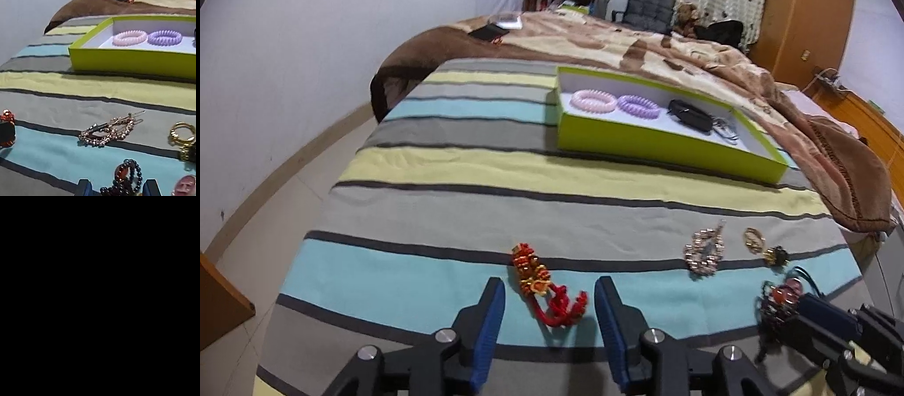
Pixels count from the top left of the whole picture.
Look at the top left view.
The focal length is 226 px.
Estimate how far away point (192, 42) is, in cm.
30.9
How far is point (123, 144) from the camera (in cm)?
18.5
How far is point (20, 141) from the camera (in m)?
0.21
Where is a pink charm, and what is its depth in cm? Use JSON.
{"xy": [186, 188], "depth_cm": 13.4}
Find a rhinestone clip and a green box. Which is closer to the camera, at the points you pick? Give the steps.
Rhinestone clip: pixel (112, 131), depth ≈ 19.6 cm
Green box: pixel (175, 69), depth ≈ 23.5 cm
Depths: 19.6 < 23.5
Closer to the camera: rhinestone clip
